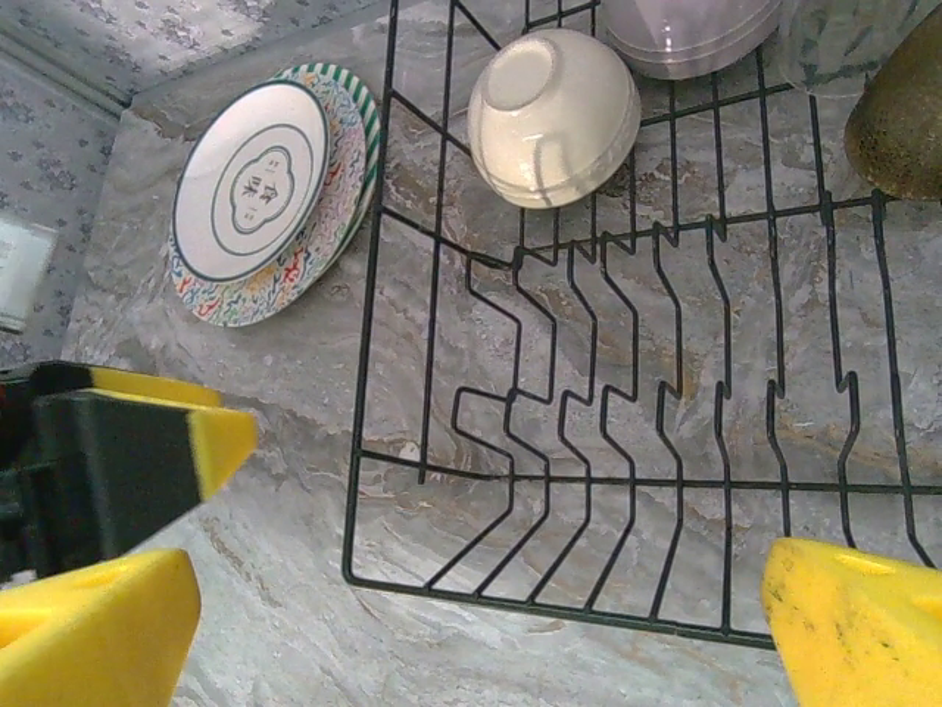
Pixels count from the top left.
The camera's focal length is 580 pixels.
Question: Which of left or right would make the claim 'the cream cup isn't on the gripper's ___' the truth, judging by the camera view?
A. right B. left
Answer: B. left

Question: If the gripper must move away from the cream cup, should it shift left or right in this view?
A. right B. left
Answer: B. left

